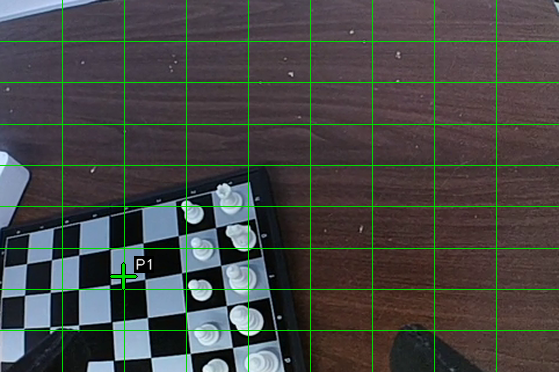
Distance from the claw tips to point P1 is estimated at 23.2 cm.
